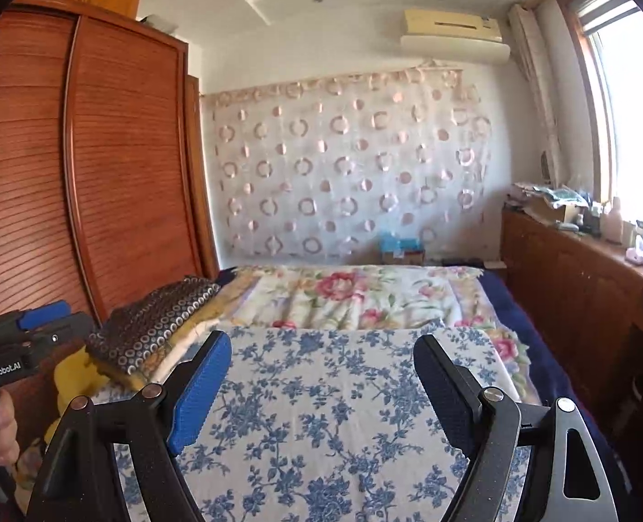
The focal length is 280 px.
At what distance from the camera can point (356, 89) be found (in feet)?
5.77

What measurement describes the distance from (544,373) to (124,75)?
1.81 meters

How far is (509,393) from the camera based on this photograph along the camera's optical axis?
0.29m

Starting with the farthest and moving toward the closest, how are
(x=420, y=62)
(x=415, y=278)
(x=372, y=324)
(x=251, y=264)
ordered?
(x=251, y=264) > (x=420, y=62) > (x=415, y=278) > (x=372, y=324)

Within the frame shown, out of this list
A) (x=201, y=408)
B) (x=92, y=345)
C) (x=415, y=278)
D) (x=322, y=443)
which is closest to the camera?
(x=201, y=408)

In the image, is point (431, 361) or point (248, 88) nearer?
point (431, 361)

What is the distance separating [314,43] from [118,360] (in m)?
2.31

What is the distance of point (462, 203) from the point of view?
1858mm

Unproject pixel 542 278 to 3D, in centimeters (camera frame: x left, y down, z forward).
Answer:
(-131.2, 10.4, 127.6)

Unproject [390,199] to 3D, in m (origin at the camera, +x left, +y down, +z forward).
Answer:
(-0.512, -0.454, 1.999)

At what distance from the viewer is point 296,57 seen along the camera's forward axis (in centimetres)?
175.3

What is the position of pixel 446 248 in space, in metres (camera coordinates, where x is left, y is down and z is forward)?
(-0.955, -0.097, 1.991)

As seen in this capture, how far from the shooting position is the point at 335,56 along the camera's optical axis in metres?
1.70

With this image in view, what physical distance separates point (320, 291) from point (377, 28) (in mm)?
1977

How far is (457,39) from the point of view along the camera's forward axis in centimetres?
127.2

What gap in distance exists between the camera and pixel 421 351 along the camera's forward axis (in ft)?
0.35

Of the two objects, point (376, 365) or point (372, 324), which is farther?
point (372, 324)

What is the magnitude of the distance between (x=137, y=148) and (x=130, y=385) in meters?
0.98

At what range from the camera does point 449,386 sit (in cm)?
8.0

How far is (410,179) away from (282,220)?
3.396ft

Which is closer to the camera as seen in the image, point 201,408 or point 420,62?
point 201,408

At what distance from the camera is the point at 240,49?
1790mm

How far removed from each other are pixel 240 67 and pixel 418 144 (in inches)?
61.71
